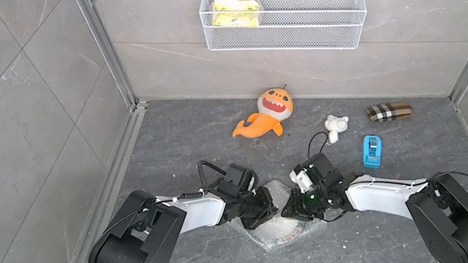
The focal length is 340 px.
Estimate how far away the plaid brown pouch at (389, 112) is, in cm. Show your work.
Edges: (365, 112), (413, 112)
Actual span ≈ 16.8 cm
Apparent span = 413 - 365 = 48 px
Depth = focal length × actual span / apparent span = 340 × 16.8 / 48 = 119.0 cm
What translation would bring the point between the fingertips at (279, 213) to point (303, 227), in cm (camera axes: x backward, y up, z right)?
2.5, -3.2, 6.1
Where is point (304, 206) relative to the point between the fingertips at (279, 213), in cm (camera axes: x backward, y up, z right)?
8.4, 4.0, 5.9
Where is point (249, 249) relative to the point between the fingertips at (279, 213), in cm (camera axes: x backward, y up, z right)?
4.1, -8.4, -7.9
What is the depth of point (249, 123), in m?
1.119
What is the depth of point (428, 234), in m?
0.527
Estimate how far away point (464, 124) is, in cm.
122.3
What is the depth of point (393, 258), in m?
0.868
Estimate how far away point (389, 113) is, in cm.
114.3
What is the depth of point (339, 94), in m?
1.264
